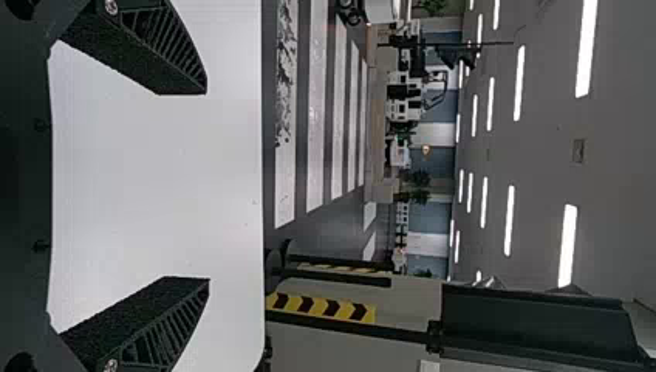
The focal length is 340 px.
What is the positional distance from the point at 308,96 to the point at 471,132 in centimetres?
853.2

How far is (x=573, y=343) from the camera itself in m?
1.349

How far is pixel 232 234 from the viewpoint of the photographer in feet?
1.780

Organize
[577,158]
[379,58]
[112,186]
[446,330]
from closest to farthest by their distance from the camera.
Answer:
[112,186]
[446,330]
[577,158]
[379,58]

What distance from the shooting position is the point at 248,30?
555 millimetres

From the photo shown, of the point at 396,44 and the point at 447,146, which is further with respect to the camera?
the point at 447,146

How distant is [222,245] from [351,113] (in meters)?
4.745

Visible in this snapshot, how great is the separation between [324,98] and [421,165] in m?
8.711

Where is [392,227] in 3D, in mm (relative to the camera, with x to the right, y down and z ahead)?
(2088, 1507, 11936)

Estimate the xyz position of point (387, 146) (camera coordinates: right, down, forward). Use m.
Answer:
(1.450, -1.017, 8.998)

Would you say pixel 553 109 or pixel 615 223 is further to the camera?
pixel 553 109

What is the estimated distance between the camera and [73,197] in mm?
290

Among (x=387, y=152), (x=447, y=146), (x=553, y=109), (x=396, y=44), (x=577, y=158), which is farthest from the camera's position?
(x=447, y=146)

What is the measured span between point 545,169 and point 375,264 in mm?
3168

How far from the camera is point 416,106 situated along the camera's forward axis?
9282 mm

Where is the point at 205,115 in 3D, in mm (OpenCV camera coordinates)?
(-176, -95, 461)

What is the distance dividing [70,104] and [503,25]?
8.304m

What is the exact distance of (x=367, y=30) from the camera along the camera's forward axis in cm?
603.8

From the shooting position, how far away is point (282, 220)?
8.814 feet

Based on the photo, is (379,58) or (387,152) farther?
(387,152)

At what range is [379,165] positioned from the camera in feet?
23.803

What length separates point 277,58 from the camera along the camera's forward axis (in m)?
2.445

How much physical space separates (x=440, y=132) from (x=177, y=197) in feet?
38.808
